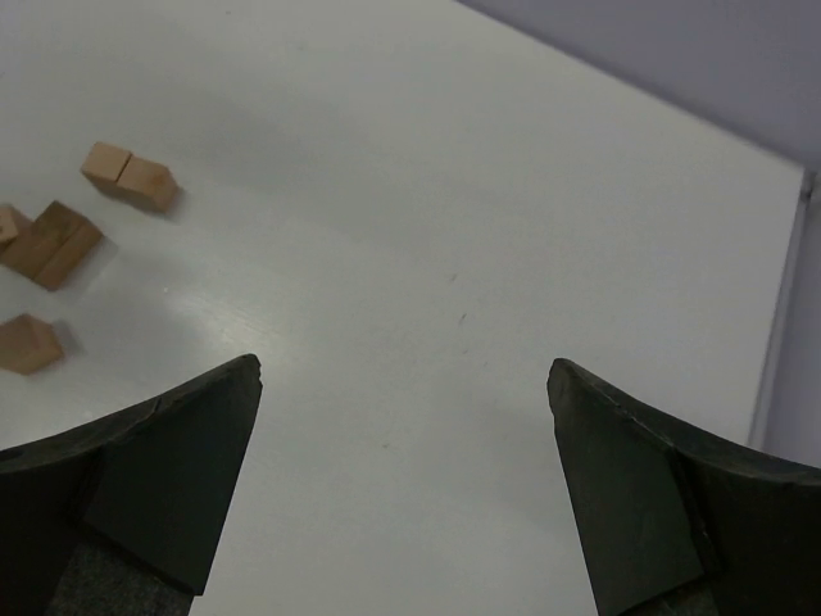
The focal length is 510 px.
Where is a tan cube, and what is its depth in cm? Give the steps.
Position in the image: (30, 345)
Edges: (12, 319), (37, 370)
Size in pixels = sqrt((37 - 12)**2 + (370 - 319)**2) = 57 px
True size ~ 3.9 cm
Distance = focal length * true size / size in pixels = 510 * 3.9 / 57 = 34.9 cm
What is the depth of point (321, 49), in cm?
49.0
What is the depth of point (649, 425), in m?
0.09
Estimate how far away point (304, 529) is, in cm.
35.9
